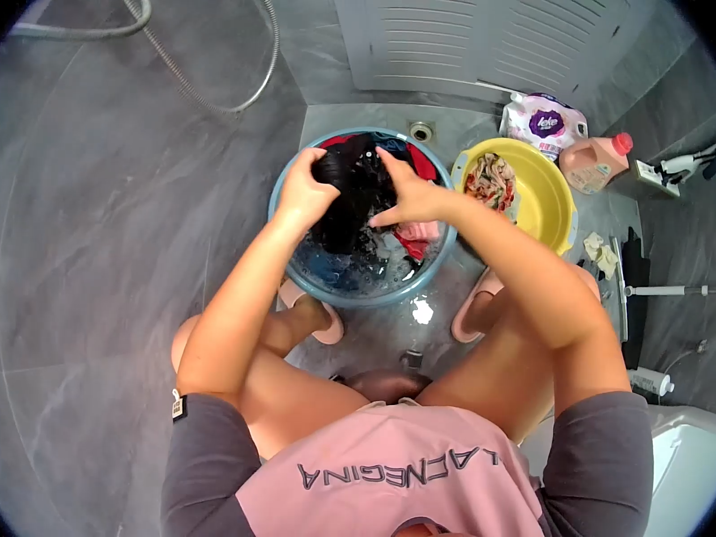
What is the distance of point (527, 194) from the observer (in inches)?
29.66

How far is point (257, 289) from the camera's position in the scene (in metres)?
0.30

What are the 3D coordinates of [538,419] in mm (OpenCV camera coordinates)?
(265, 217, 293)

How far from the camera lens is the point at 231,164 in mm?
509

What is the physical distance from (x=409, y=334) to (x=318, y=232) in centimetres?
38.2

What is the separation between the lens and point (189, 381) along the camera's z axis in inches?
10.02

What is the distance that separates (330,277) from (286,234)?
350 millimetres

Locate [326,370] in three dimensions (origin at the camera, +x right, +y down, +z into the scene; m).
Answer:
(-0.094, 0.304, 0.778)

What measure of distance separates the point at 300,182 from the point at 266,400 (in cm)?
32.4

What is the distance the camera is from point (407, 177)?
1.249ft

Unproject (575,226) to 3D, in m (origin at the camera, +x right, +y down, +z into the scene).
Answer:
(0.608, -0.123, 0.591)

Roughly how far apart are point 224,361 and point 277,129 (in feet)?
2.10

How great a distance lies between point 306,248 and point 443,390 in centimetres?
44.5

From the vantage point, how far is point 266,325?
0.47 m

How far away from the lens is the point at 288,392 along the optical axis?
41.6cm

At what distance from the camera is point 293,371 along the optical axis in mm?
455

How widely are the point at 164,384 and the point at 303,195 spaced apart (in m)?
0.36

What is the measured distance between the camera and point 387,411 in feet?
1.09
